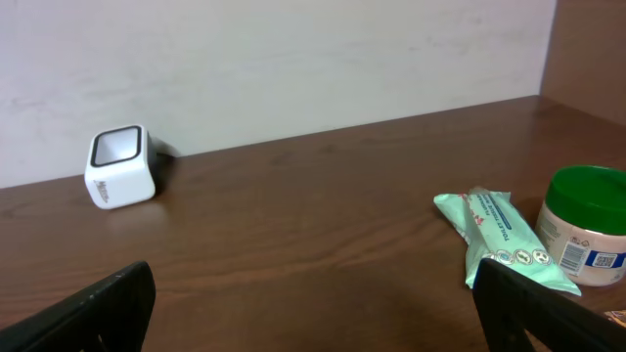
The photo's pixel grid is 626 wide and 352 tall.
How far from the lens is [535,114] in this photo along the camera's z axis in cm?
56.8

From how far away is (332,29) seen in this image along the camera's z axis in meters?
0.528

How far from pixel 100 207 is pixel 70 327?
1.664 feet

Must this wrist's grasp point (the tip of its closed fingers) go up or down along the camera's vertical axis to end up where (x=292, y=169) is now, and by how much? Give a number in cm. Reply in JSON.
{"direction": "up", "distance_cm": 4.3}

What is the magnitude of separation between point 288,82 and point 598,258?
1.544ft

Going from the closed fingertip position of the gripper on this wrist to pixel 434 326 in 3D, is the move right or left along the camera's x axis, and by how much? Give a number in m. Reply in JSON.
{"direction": "right", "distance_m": 0.101}

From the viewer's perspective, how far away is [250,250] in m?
0.360

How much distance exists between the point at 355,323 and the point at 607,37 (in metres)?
0.604

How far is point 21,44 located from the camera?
0.483 meters

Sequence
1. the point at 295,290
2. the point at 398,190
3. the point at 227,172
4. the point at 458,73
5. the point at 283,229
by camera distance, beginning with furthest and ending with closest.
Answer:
1. the point at 458,73
2. the point at 227,172
3. the point at 398,190
4. the point at 283,229
5. the point at 295,290

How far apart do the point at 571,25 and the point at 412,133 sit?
0.336 metres

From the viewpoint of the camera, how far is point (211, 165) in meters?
0.558

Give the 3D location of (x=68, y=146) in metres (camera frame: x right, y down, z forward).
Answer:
(-0.436, -0.051, 0.568)

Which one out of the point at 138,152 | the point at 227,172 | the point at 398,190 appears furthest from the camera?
the point at 227,172

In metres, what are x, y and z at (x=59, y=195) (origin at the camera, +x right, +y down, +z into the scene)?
(-0.434, 0.035, 0.543)

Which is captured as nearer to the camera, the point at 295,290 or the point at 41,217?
the point at 295,290

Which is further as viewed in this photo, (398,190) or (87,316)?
(398,190)

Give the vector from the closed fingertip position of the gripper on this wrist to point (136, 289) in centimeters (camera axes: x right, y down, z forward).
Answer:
(-4.6, -0.4, -1.1)

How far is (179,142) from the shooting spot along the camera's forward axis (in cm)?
59.1

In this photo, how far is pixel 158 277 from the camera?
13.55 inches

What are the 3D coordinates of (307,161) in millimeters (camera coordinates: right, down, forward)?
(-4, -21, 525)

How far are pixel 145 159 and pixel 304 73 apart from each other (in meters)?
0.295

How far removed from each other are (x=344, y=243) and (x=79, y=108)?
50.9 cm

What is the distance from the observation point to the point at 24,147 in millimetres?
560

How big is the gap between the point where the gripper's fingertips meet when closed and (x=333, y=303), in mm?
211

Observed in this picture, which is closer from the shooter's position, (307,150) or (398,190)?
(398,190)

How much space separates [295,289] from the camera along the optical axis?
30.6cm
